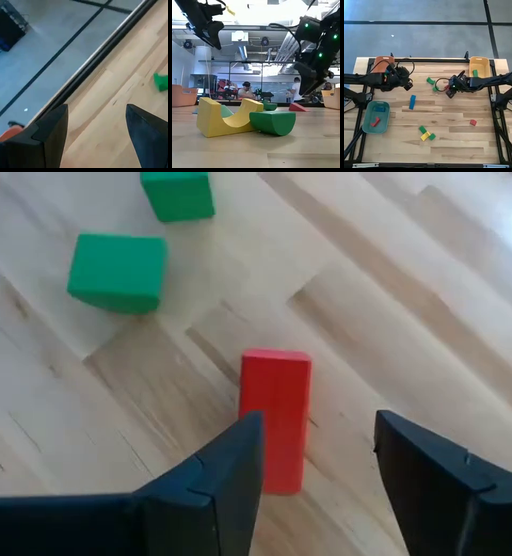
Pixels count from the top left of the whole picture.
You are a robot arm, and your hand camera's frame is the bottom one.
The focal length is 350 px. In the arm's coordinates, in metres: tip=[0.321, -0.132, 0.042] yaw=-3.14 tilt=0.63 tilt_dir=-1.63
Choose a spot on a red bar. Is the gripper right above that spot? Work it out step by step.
Red bar: at (275, 416)
Going straight down, the gripper lands at: (308, 436)
Error right in the picture ≈ -0.016 m
Error up in the picture ≈ 0.005 m
Picture right, in the arm's axes = (cos(yaw), sin(yaw)) = (cos(-3.14), sin(-3.14)) = (-1.000, -0.002)
Picture up, in the arm's axes = (-sin(yaw), cos(yaw)) = (0.002, -1.000)
Move = error right × picture right + error up × picture up = -0.016 × (-1.000, -0.002) + 0.005 × (0.002, -1.000) = (0.016, -0.005) m
New position = tip + move = (0.321, -0.132) + (0.016, -0.005) = (0.337, -0.137) m
Length of the move = √(0.016² + (-0.005)²) = 0.017 m
Lined up (within 0.02 m)? 0.017 < 0.02, so yes
